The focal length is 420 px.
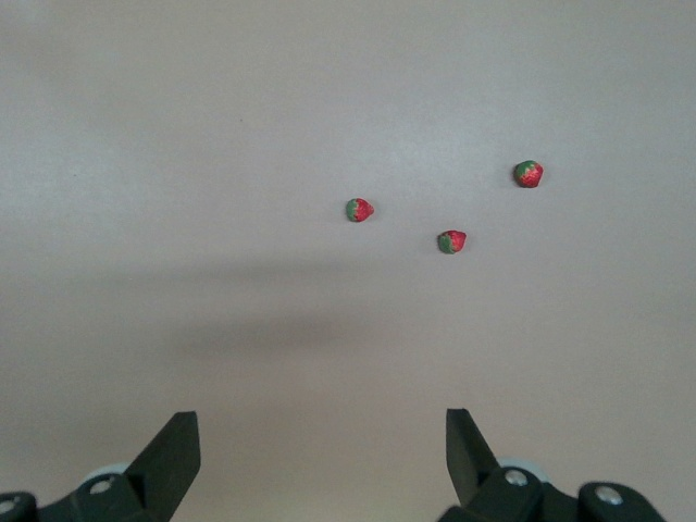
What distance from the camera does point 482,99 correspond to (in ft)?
1.797

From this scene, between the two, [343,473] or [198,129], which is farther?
[343,473]

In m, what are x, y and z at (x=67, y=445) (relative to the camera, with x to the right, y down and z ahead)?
(-0.437, 0.283, 0.644)

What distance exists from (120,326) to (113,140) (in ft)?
0.873

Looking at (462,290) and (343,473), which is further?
(343,473)

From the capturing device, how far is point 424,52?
54.2 centimetres

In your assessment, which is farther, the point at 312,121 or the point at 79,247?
the point at 79,247

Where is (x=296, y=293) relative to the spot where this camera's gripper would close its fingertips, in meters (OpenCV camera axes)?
(-0.066, -0.017, 0.435)

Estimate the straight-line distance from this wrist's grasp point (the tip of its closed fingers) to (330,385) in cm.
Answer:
47.0

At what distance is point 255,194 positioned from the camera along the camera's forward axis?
1.899ft

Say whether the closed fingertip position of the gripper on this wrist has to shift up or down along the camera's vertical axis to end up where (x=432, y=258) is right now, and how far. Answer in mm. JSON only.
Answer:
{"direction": "up", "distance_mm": 66}

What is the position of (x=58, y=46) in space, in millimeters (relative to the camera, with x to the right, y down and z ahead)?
(-391, -290, 558)

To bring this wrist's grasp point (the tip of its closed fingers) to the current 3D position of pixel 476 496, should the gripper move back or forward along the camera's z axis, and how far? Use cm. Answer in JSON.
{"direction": "back", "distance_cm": 6.2}

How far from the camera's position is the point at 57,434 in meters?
0.642

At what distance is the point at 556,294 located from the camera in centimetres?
58.3

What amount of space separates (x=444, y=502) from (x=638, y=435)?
303 millimetres

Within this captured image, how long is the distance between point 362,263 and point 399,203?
9.7 centimetres

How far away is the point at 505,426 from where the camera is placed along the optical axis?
61.5 cm

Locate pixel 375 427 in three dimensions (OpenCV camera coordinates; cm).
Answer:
(3.7, 24.6, 62.5)

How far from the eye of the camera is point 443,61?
0.542 meters

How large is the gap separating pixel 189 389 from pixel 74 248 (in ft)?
0.867

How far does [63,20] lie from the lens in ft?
1.813

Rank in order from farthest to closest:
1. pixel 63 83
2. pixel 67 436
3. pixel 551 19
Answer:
pixel 67 436
pixel 63 83
pixel 551 19

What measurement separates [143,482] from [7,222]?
2.174ft

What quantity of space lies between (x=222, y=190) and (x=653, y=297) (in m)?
0.614

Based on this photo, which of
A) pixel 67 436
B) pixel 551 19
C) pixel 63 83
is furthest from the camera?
pixel 67 436

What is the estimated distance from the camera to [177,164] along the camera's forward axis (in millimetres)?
577
